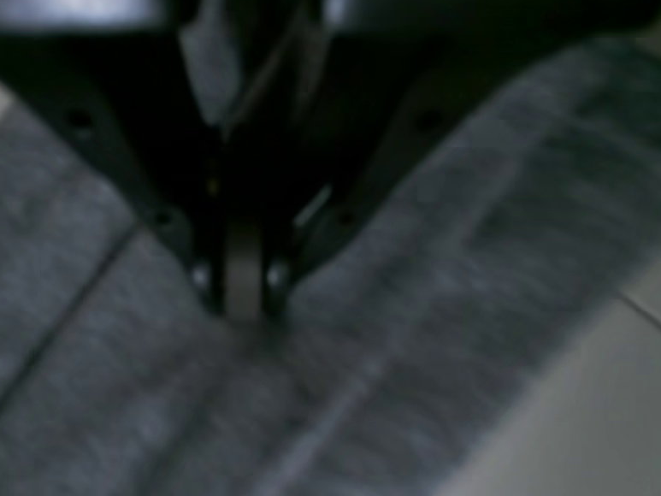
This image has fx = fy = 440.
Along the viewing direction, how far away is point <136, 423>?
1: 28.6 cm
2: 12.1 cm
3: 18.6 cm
2
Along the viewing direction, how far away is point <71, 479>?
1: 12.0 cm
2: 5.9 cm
1
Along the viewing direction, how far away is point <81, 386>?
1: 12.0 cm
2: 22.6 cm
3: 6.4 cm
1
